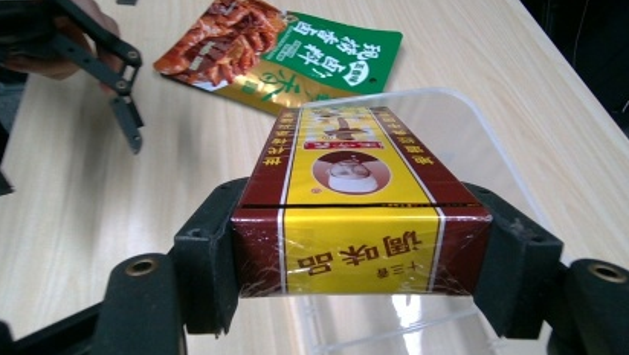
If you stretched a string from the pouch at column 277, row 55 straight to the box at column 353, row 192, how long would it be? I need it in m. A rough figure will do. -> ~0.30 m
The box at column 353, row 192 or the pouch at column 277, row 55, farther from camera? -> the pouch
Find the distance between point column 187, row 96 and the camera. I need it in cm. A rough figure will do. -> ~33 cm
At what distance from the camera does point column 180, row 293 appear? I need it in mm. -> ~67 mm
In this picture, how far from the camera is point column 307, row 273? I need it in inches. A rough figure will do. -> ~3 in
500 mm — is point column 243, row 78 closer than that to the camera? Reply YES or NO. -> YES
